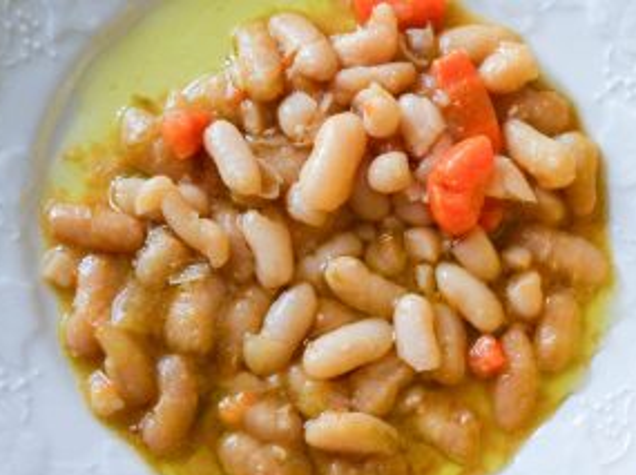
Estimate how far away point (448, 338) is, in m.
0.465
